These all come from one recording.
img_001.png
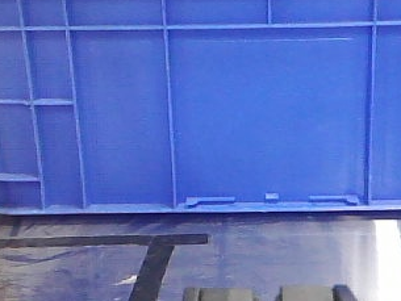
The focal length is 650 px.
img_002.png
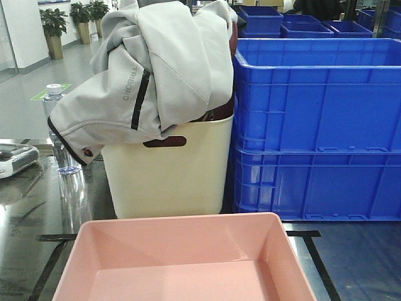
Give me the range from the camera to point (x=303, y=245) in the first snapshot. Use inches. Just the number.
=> 16.8
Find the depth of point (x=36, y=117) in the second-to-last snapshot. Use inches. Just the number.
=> 18.4
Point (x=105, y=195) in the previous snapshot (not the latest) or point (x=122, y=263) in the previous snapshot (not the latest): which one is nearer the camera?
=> point (x=122, y=263) in the previous snapshot (not the latest)
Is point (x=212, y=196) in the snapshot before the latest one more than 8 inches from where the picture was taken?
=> yep
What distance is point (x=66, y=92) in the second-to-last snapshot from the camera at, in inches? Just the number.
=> 18.4
